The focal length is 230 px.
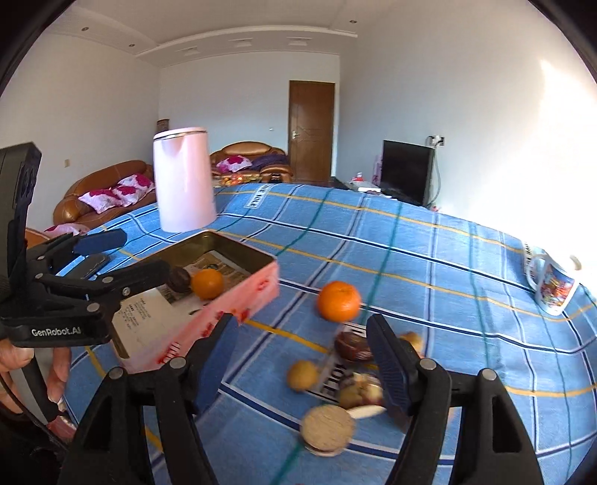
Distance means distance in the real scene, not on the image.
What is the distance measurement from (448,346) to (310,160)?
446.5 cm

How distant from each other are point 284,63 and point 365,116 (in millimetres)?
2104

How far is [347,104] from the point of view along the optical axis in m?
3.24

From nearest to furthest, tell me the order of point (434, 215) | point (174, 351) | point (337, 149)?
1. point (174, 351)
2. point (434, 215)
3. point (337, 149)

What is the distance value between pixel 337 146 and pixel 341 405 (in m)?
4.52

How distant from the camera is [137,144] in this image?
2.74 metres

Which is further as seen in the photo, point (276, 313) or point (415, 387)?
point (276, 313)

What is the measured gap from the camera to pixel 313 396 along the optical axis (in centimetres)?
16.1

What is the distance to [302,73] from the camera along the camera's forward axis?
3272 mm

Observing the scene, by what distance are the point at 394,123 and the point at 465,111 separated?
1.05 m

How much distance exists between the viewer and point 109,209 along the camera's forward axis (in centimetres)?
156.8

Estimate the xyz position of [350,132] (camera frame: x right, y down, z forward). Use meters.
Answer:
(0.793, -2.011, 3.252)

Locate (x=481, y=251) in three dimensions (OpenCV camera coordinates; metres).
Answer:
(0.333, -0.010, 0.329)

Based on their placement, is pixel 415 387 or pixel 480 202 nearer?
pixel 415 387

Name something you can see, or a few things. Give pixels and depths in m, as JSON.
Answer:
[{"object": "table", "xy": [447, 260], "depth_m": 0.339}, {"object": "larger orange", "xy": [339, 300], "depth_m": 0.227}, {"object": "dark brown fruit", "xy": [179, 279], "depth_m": 0.260}, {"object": "round biscuit", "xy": [327, 429], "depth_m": 0.113}]

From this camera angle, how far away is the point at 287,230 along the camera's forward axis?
0.43 metres

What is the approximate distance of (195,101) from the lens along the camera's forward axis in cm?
321.4

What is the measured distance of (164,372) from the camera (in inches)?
2.58
